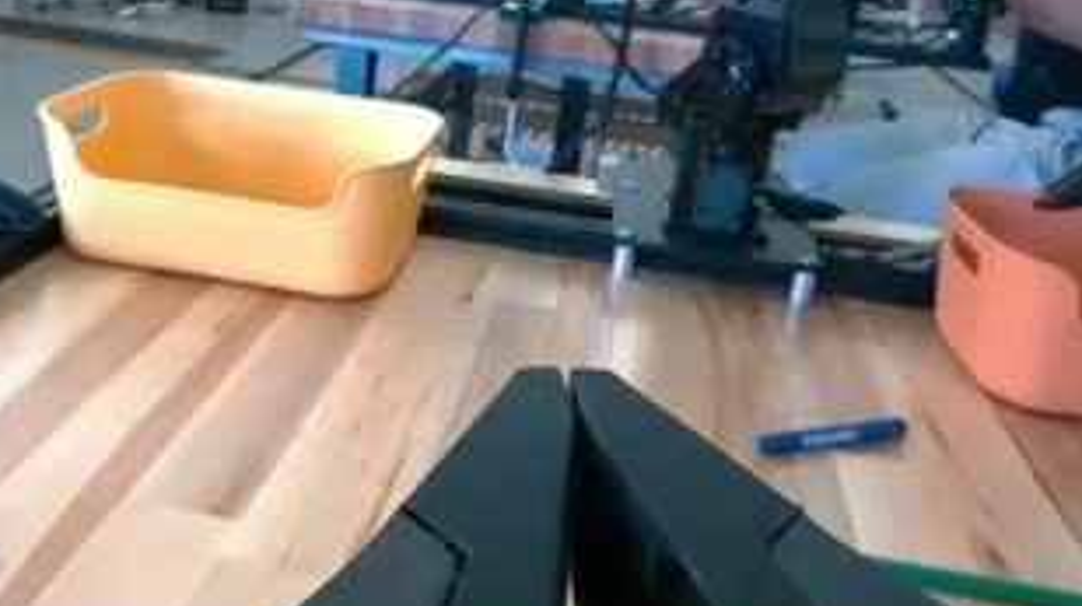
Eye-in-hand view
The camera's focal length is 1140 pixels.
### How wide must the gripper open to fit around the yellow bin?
Around 19.3 cm

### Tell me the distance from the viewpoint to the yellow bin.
Around 57.6 cm

